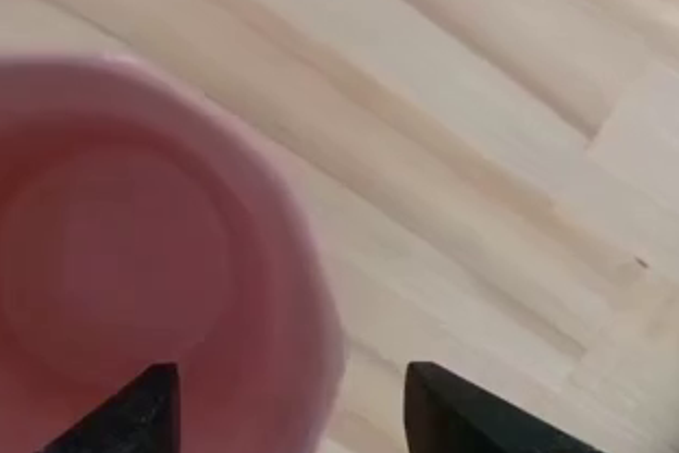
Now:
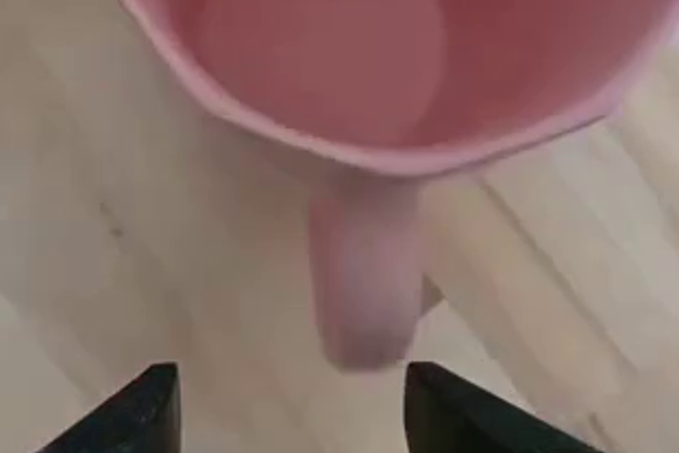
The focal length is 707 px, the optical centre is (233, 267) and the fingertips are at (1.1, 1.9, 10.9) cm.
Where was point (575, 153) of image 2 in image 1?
[380, 258]
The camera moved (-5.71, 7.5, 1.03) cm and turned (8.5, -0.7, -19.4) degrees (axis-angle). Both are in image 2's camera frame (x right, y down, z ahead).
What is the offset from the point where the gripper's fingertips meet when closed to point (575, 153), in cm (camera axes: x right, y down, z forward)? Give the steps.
Match in image 1: (380, 258)
Lens distortion: small
Corrected for the turn = (380, 258) rotated by (-8.5, 0.7, 19.4) degrees = (368, 414)
Parallax in y = 414 - 153 = 261 px
Pixels from centre = 414 - 267 = 147 px
Depth = (focal length × move down - pixels from centre × move ahead) / parallax = (707 × 7.5 - 147 × 1.03) / 261 = (5302.5 - 151.41) / 261 = 5151.09 / 261 = 19.7 cm
Right of the camera = (x - centre x) × depth / focal length = (575 - 233) × 19.7 / 707 = 9.5 cm
Down from the camera = (y - centre y) × depth / focal length = (153 - 267) × 19.7 / 707 = -3.2 cm
Offset = (right, down, depth) - fingertips = (9.5, -3.2, 19.7) - (1.1, 1.9, 10.9) = (8.4, -5.1, 8.8) cm
Is that point where the fingertips would close? no
